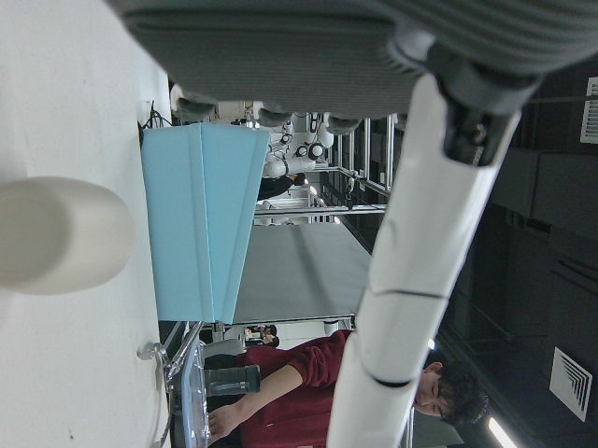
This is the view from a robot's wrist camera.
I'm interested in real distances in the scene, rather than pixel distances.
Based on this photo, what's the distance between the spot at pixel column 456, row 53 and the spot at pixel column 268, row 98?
The spot at pixel column 456, row 53 and the spot at pixel column 268, row 98 sit about 47 mm from each other.
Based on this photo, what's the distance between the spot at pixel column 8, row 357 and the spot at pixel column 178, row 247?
The spot at pixel column 8, row 357 and the spot at pixel column 178, row 247 sit about 385 mm from each other.
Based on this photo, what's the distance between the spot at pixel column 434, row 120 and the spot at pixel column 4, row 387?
The spot at pixel column 434, row 120 and the spot at pixel column 4, row 387 sit about 307 mm from each other.
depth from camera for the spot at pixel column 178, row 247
The range from the camera to the spot at pixel column 178, row 247 is 665 mm.
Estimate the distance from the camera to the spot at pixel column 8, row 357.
The camera is separated from the spot at pixel column 8, row 357 by 284 mm.
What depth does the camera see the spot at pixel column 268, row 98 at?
Relative to the camera, the spot at pixel column 268, row 98 sits at a depth of 112 mm.
